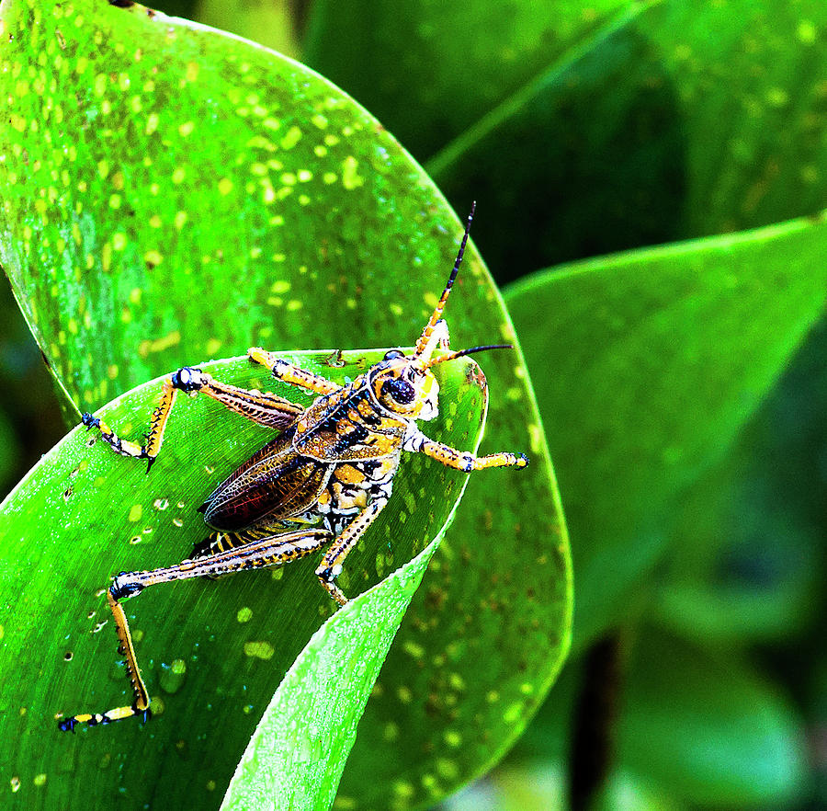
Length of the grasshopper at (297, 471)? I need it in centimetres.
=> 9 centimeters
